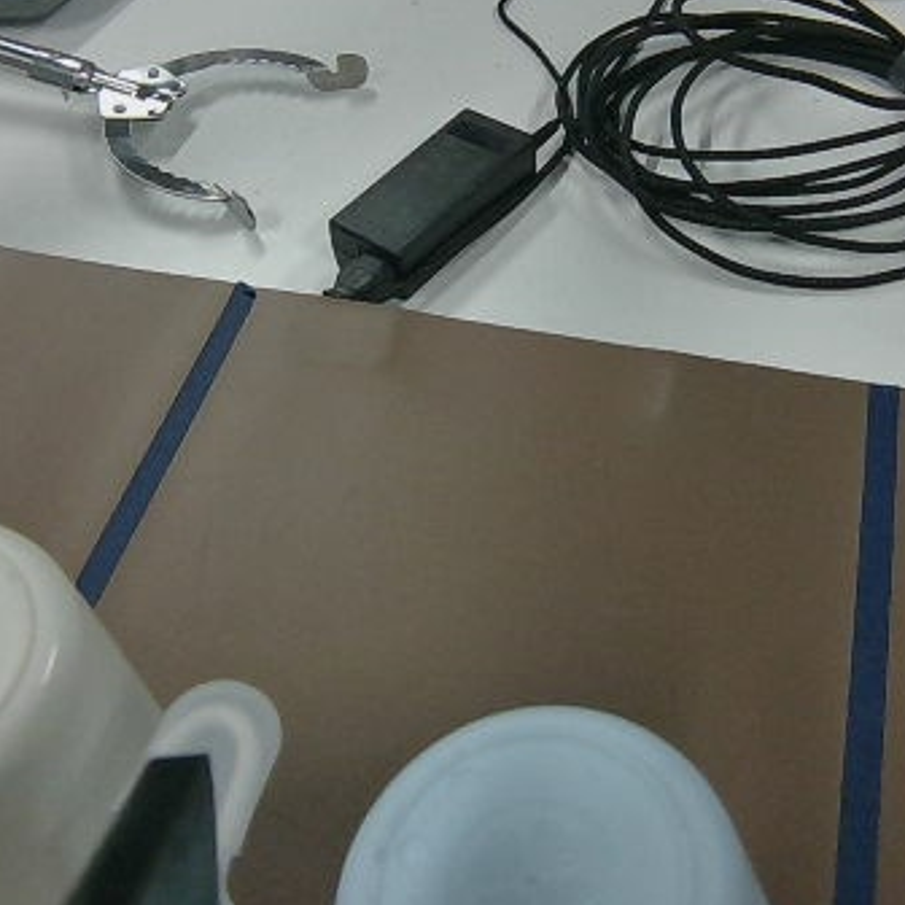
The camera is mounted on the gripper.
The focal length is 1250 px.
Query: Up-down offset from the TCP line to the cup at (550,841), per the wrist camera? In centimetres, please. Count down as positive.
Result: +1.7
Query: How far is the cup at (550,841) beyond where the jaws currently end, along the gripper axis? In centimetres, please.
Result: 1.7
Query: The cup at (550,841) sideways from the fingers: how far? In centimetres, please. Positive means right.
Result: -0.4
